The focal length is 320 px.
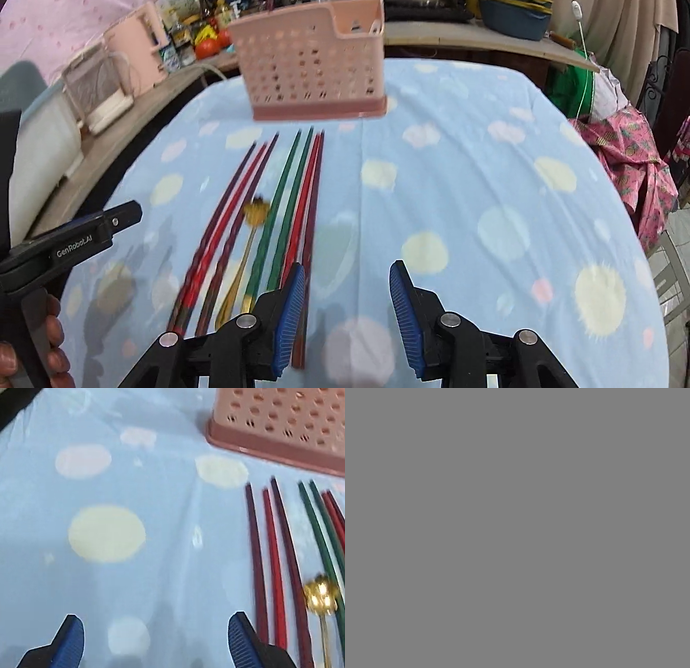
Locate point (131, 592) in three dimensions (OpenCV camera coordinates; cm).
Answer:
(-2.5, 3.9, 18.6)

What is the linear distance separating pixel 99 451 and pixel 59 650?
21.7 centimetres

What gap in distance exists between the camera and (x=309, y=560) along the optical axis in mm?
219

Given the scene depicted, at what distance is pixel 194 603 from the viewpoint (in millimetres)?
187

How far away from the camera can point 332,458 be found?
29.6 centimetres

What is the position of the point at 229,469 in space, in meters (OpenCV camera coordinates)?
(0.052, -0.053, 0.278)

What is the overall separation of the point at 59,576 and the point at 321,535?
0.20m

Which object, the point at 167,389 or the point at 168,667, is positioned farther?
the point at 167,389

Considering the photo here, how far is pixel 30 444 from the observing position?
0.907 ft

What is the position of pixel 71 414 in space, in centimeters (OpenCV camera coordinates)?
(-11.0, -12.7, 32.0)

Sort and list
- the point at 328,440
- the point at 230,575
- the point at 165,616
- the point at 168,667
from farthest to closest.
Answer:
1. the point at 328,440
2. the point at 230,575
3. the point at 165,616
4. the point at 168,667

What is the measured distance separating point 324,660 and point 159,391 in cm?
35.4

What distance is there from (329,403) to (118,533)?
0.22m

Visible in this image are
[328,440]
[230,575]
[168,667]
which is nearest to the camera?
[168,667]

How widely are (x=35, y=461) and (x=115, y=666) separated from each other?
0.635 feet

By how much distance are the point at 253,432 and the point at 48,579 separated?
228 mm

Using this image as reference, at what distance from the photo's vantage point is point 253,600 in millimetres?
192

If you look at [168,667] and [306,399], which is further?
[306,399]

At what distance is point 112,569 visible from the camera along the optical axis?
19.5 cm

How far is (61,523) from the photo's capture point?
0.22 m

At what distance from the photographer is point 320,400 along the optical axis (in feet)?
0.83

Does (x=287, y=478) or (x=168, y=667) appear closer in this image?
(x=168, y=667)

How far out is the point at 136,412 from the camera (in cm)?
33.4
